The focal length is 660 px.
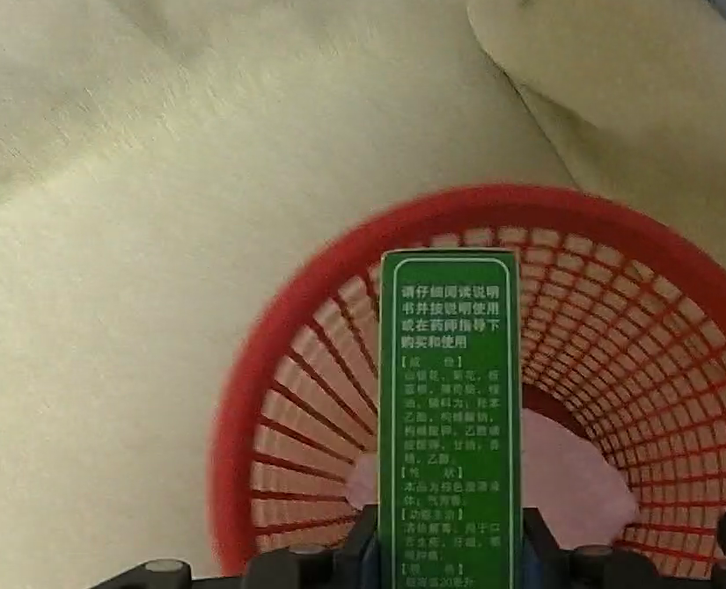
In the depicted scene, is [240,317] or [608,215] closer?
[608,215]

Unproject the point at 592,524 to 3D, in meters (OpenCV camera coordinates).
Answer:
(0.123, 0.124, 0.327)

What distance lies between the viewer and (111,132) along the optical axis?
1.444 feet

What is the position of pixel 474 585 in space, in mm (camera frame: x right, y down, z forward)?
(21, 58, 123)

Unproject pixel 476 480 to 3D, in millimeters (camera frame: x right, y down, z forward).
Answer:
(23, 38, 129)

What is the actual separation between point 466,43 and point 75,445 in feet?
1.381

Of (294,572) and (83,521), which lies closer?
(294,572)

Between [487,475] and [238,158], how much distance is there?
367 millimetres

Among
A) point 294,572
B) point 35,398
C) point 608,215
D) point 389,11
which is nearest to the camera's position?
point 294,572

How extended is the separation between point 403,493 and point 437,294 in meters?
0.043

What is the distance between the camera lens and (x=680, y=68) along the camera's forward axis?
385 millimetres

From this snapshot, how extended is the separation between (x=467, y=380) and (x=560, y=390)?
0.748ft

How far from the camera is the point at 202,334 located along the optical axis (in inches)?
15.75

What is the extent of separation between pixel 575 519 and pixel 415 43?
1.258ft

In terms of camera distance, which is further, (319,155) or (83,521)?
(319,155)

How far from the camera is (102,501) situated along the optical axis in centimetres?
34.2

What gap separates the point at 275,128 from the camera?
465 mm

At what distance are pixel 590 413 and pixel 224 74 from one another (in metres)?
0.345

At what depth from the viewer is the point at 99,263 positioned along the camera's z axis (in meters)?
0.411

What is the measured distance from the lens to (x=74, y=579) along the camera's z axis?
0.318 meters

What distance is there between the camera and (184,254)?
1.380 feet

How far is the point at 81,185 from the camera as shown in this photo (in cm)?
42.9

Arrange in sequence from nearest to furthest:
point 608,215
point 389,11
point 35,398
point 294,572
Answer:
point 294,572 < point 608,215 < point 35,398 < point 389,11
